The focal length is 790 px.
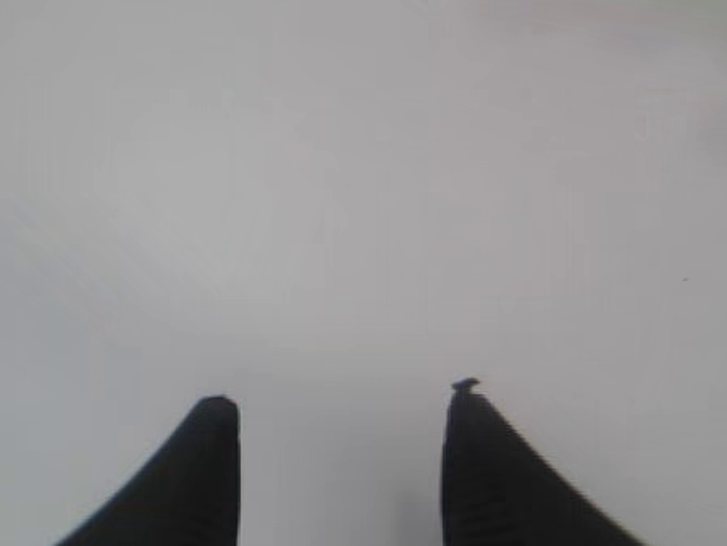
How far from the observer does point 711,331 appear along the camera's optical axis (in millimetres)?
326

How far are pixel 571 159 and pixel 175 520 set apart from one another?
0.278 metres

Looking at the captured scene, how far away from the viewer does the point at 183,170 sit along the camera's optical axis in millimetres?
326

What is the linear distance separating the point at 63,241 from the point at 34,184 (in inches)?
1.06

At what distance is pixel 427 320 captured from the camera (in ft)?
1.062

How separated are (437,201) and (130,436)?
0.156m

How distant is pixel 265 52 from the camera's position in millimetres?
330

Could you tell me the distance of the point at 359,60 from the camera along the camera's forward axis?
33.1 centimetres

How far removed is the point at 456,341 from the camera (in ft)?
1.061

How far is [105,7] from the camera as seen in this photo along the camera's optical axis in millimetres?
329

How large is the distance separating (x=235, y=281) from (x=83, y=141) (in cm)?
8.7

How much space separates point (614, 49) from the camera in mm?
334

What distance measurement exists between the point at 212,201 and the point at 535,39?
15.0cm

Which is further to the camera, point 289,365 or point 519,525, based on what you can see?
point 289,365

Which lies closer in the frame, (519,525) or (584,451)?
(519,525)

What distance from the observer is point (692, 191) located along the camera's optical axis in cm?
33.0

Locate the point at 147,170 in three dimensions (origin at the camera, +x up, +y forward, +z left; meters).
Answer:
(0.043, 0.325, 0.090)

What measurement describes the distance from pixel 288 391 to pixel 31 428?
104 millimetres

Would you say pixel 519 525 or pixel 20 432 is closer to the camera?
pixel 519 525

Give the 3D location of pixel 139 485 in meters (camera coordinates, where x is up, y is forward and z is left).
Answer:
(-0.024, 0.091, 0.026)

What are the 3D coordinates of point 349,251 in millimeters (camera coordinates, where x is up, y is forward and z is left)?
(9, 325, 6)
